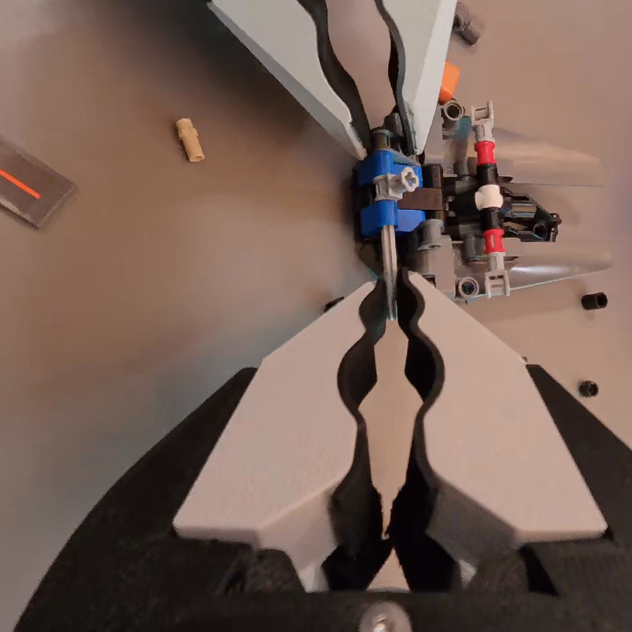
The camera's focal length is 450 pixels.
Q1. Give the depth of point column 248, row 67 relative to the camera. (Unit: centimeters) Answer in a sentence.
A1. The distance from the camera to point column 248, row 67 is 16.1 centimeters.

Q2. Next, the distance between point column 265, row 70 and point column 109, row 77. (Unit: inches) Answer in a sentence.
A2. Measured point to point, point column 265, row 70 and point column 109, row 77 are 1.9 inches apart.

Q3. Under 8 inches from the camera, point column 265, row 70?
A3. yep

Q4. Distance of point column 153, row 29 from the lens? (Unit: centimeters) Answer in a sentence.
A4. The depth of point column 153, row 29 is 15.6 centimeters.

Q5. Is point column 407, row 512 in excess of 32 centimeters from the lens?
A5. nope

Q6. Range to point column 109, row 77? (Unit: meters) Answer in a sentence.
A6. In camera coordinates, point column 109, row 77 has a depth of 0.151 meters.

